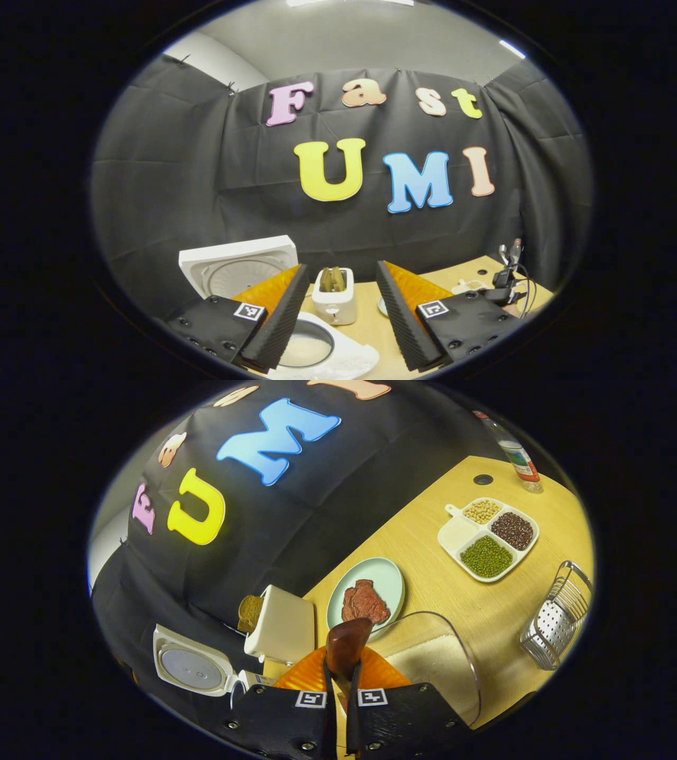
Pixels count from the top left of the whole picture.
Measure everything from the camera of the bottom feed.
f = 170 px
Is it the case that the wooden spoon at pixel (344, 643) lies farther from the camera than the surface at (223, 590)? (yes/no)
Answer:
No
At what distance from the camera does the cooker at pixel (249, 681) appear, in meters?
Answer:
0.235 meters from the camera.
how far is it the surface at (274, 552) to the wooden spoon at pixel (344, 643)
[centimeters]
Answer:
Approximately 55.5 centimeters.
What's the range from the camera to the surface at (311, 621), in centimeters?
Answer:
Close to 43.7 centimeters.
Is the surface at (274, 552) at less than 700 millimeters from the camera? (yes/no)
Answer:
Yes
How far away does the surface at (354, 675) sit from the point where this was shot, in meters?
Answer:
0.086 meters from the camera.
